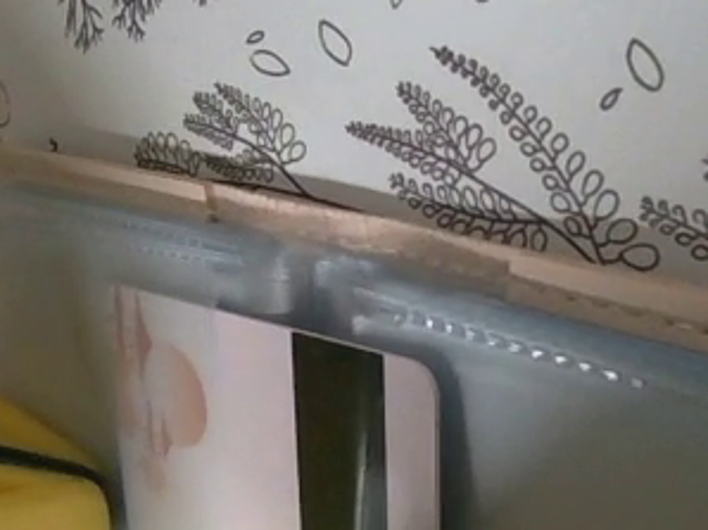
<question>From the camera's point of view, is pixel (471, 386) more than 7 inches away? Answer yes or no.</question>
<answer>no</answer>
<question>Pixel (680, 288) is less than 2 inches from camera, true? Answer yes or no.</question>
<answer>no</answer>
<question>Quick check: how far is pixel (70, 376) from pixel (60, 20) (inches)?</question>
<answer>2</answer>
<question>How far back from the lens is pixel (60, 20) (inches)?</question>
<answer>5</answer>
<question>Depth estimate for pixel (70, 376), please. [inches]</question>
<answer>5</answer>
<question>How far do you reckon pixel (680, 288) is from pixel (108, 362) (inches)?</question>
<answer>3</answer>
